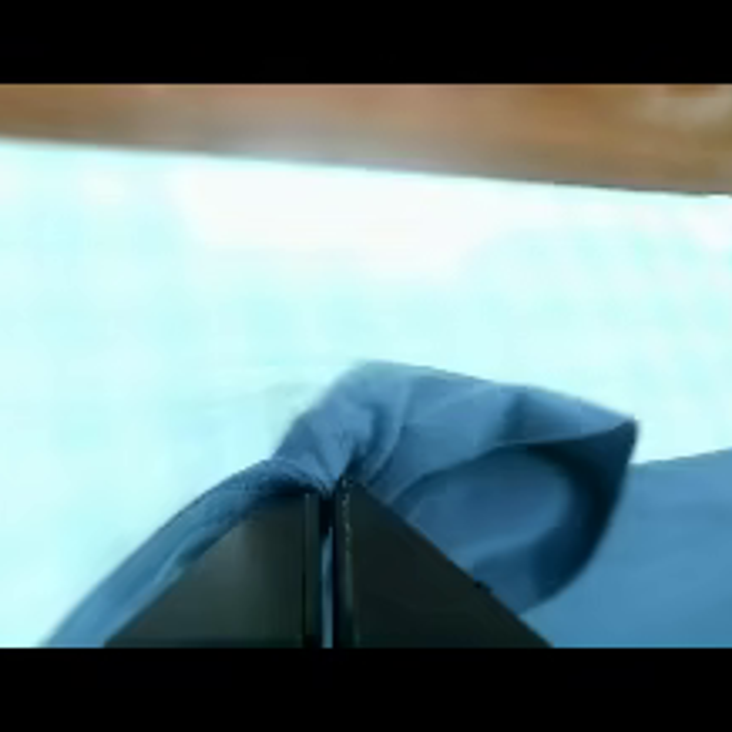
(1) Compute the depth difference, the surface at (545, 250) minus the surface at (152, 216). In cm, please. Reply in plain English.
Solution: The surface at (545, 250) is farther from the camera than the surface at (152, 216) by 18.7 centimeters.
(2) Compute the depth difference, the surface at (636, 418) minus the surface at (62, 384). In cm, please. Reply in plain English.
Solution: The surface at (636, 418) is farther from the camera than the surface at (62, 384) by 23.1 centimeters.
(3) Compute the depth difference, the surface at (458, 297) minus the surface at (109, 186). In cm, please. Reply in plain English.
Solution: The surface at (458, 297) is farther from the camera than the surface at (109, 186) by 11.0 centimeters.
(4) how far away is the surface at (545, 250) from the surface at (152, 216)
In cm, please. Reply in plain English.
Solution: The distance from the surface at (152, 216) to the surface at (545, 250) is 39.7 centimeters.
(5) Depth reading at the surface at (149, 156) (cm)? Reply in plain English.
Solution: The camera is separated from the surface at (149, 156) by 66.4 centimeters.
